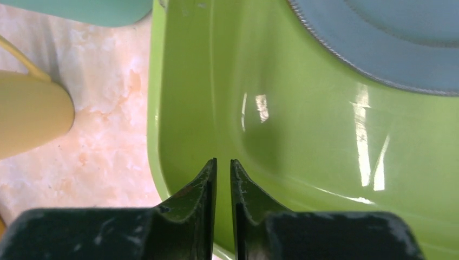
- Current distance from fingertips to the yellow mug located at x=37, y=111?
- Around 18.1 cm.
